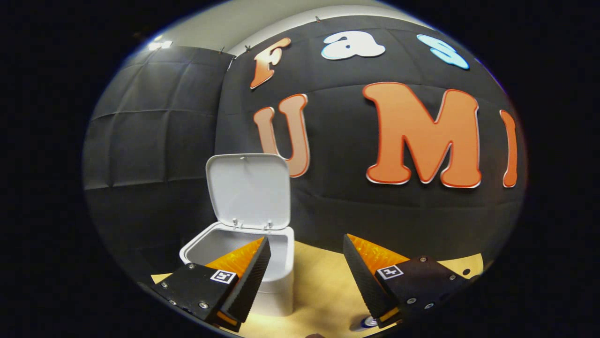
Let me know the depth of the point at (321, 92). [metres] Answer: 0.412 metres.
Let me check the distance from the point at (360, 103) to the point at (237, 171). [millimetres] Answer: 373 millimetres.
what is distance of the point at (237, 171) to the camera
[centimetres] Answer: 28.7 centimetres.
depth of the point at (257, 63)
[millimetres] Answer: 557 millimetres.
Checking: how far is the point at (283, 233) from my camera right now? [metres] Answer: 0.286 metres.
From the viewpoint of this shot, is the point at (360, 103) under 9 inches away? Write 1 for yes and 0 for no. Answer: 0
